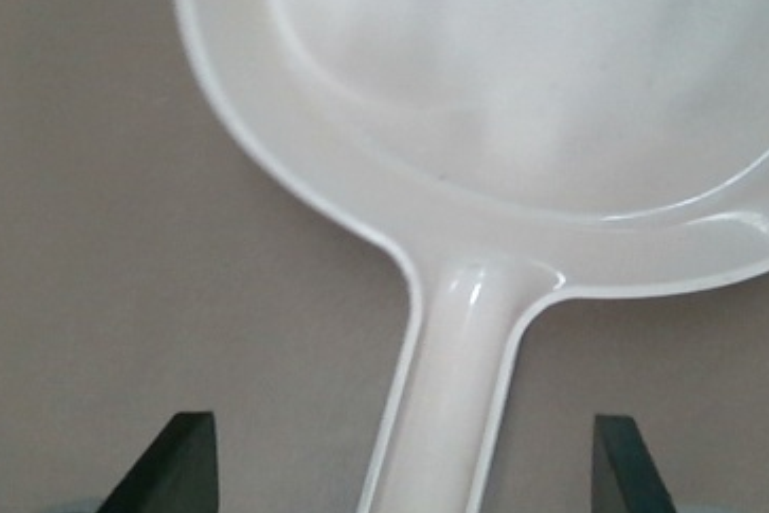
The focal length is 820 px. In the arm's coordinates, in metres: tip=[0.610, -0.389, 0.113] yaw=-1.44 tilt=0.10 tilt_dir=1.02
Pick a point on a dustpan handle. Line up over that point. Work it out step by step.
Dustpan handle: pixel (469, 316)
Spot straight below the gripper: (439, 367)
Error right in the picture ≈ 0.009 m
Error up in the picture ≈ 0.015 m
Picture right, in the arm's axes = (cos(yaw), sin(yaw)) = (cos(-1.44), sin(-1.44)) = (0.130, -0.991)
Picture up, in the arm's axes = (-sin(yaw), cos(yaw)) = (0.991, 0.130)
Move = error right × picture right + error up × picture up = 0.009 × (0.130, -0.991) + 0.015 × (0.991, 0.130) = (0.016, -0.007) m
Target = tip + move = (0.610, -0.389) + (0.016, -0.007) = (0.626, -0.396) m
Distance to move = √(0.016² + (-0.007)²) = 0.017 m
Lined up already (within 0.02 m)? 0.017 < 0.02, so yes
